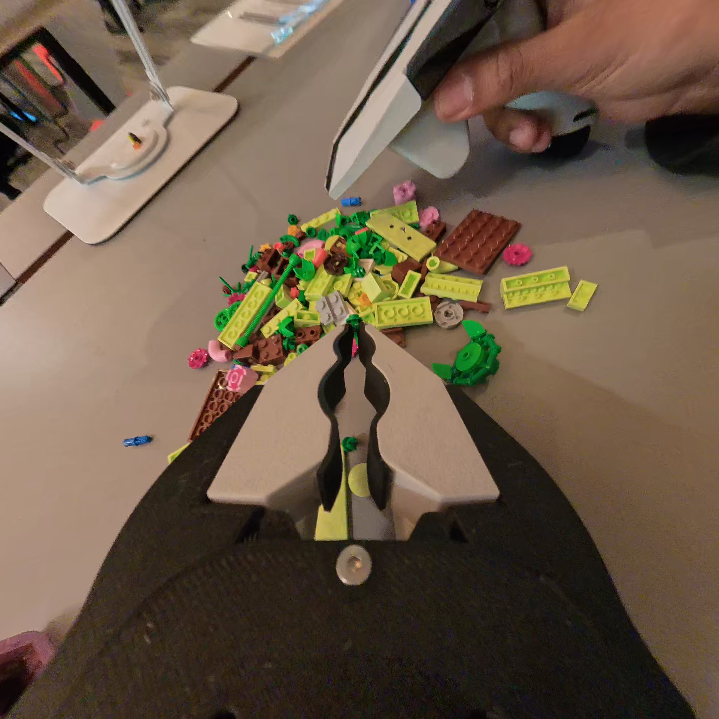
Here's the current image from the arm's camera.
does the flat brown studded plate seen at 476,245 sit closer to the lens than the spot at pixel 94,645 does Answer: no
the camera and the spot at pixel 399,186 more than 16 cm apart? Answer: yes
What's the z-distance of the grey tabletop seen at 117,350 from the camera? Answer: about 23.6 cm
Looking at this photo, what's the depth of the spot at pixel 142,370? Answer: about 22.1 cm
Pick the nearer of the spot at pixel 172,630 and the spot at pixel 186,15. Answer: the spot at pixel 172,630
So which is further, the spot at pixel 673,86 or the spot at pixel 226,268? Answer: the spot at pixel 226,268
